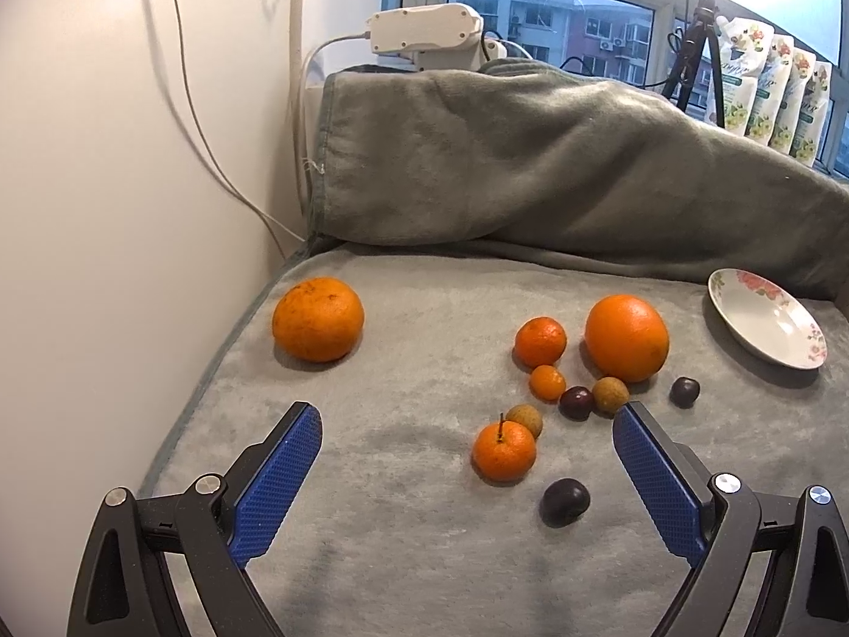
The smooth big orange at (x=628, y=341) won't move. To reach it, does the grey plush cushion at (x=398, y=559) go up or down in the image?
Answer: Up.
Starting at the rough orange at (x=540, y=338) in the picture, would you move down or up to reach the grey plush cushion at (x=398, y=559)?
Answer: Down.
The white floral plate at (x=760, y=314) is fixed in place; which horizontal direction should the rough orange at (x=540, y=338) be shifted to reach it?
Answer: Right.
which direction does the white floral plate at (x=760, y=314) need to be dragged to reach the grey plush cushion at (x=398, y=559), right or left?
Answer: Left.
